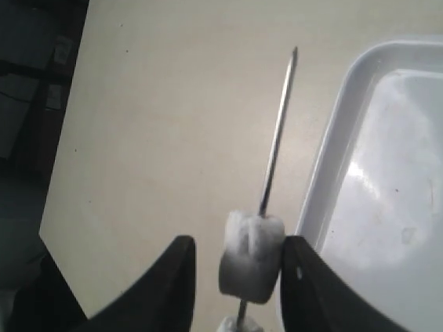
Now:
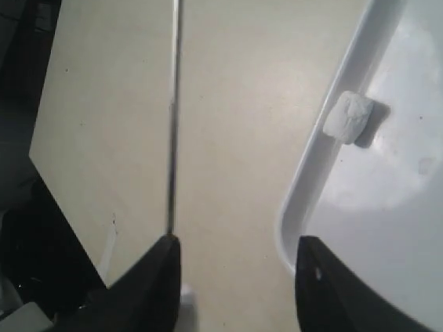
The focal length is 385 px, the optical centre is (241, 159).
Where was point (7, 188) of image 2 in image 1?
[17, 265]
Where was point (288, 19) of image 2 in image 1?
[274, 102]
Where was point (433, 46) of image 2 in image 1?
[400, 126]
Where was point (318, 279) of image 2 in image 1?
on the gripper
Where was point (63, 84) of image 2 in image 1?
[73, 163]
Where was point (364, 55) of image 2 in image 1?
[342, 134]
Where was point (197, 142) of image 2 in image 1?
[199, 216]
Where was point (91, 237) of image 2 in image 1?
hidden
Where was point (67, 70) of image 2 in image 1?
[76, 149]
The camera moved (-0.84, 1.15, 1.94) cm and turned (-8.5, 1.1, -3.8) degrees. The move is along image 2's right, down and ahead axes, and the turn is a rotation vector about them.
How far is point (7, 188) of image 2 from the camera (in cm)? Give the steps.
Match in image 1: (17, 265)
Lens distortion: small
Corrected for the turn = (17, 265) rotated by (8.5, -1.1, 3.8) degrees = (8, 192)
Shift in y = 192 − 188 = 4 px, too small to triangulate
Estimated depth ≈ 117.2 cm
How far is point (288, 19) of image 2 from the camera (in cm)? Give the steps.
Match in image 1: (274, 102)
Lens distortion: small
Corrected for the turn = (274, 102) rotated by (8.5, -1.1, 3.8) degrees = (273, 44)
Shift in y = 44 − 19 = 25 px
Pixels from centre = 44 − 159 = -115 px
Depth = (focal length × move down − pixels from centre × move ahead) ÷ shift = (385 × 1.15 − (-115) × 1.94) ÷ 25 = (442.75 − (-223.1)) ÷ 25 = 665.85 ÷ 25 = 26.6 cm
